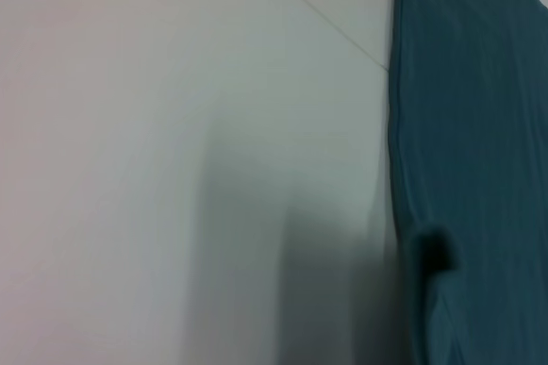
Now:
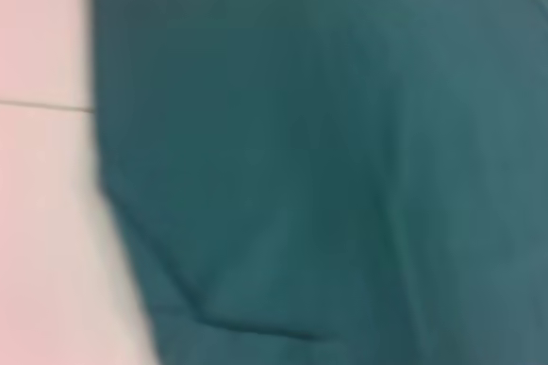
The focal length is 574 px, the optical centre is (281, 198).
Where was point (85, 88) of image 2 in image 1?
[384, 50]
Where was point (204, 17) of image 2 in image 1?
[455, 41]
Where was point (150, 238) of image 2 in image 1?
[423, 194]
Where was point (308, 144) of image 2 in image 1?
[517, 181]
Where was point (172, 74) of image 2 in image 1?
[436, 73]
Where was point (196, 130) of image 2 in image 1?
[451, 126]
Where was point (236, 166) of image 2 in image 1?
[474, 170]
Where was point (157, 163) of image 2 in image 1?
[428, 137]
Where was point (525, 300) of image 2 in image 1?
out of view
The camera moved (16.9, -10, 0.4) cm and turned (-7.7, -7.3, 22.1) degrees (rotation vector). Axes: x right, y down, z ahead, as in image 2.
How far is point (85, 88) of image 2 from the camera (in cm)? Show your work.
Same point in image 1: (384, 50)
Lens distortion: small
Corrected for the turn = (384, 50) rotated by (7.7, 7.3, -22.1) degrees = (382, -84)
Parallax in x = 382 − 85 = 297 px
Pixels from centre = 382 − 281 = 101 px
Depth = (focal length × move right − pixels from centre × move ahead) / parallax = (574 × 16.9 − 101 × 0.4) / 297 = (9700.6 − 40.4) / 297 = 9660.2 / 297 = 32.5 cm
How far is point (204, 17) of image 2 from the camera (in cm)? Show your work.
Same point in image 1: (455, 41)
Lens distortion: small
Corrected for the turn = (455, 41) rotated by (7.7, 7.3, -22.1) degrees = (453, -128)
Parallax in x = 453 − 204 = 249 px
Pixels from centre = 453 − 281 = 172 px
Depth = (focal length × move right − pixels from centre × move ahead) / parallax = (574 × 16.9 − 172 × 0.4) / 249 = (9700.6 − 68.8) / 249 = 9631.8 / 249 = 38.7 cm
